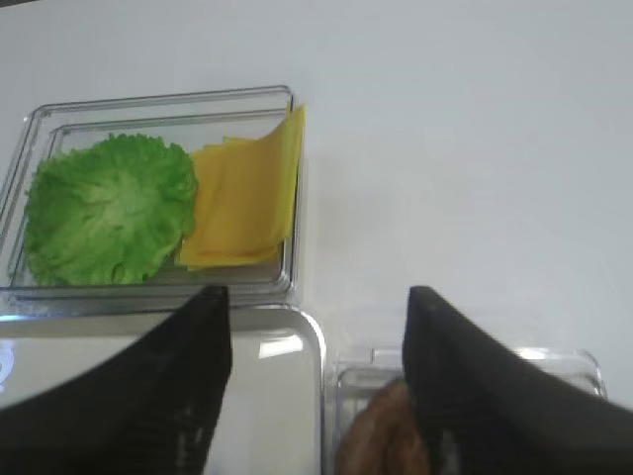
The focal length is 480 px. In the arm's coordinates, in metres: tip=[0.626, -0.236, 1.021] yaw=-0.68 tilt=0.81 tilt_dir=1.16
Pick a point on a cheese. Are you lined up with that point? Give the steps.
Cheese: pixel (244, 193)
Going straight down, the gripper lands at: (393, 377)
Offset right in the image ≈ -0.089 m
Offset up in the image ≈ 0.117 m
Image right, in the arm's axes = (cos(yaw), sin(yaw)) = (cos(-0.68), sin(-0.68)) = (0.778, -0.629)
Image up, in the arm's axes = (-sin(yaw), cos(yaw)) = (0.629, 0.778)
Move = offset right × image right + offset up × image up = -0.089 × (0.778, -0.629) + 0.117 × (0.629, 0.778) = (0.004, 0.147) m
Target = tip + move = (0.626, -0.236) + (0.004, 0.147) = (0.630, -0.089) m
Distance to move = √(0.004² + 0.147²) = 0.147 m
Lined up (within 0.02 m)? 0.147 ≥ 0.02, so no
